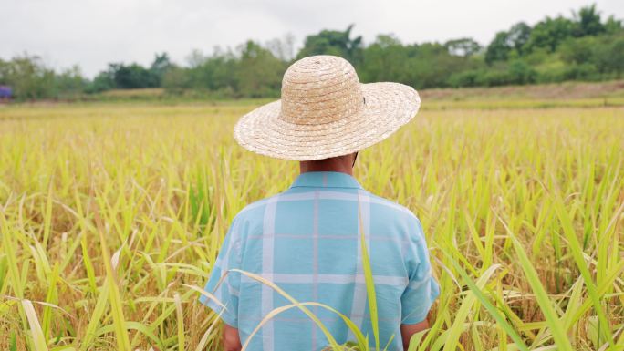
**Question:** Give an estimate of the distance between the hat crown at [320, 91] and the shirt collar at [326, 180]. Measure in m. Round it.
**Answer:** 0.20 m

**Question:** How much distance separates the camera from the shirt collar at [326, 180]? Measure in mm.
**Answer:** 1320 mm

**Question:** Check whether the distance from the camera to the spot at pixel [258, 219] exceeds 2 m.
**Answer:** no

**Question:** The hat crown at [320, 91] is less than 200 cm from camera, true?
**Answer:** yes

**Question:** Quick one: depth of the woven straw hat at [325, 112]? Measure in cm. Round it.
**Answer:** 136 cm

